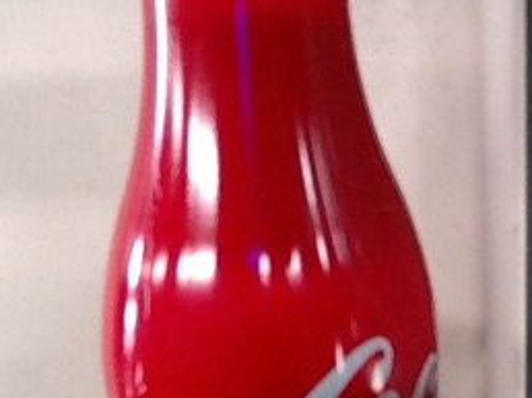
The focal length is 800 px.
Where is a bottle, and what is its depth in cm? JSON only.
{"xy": [271, 361], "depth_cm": 10.4}
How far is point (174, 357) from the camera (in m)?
0.106
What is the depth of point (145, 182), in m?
0.107
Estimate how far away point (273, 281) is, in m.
0.103
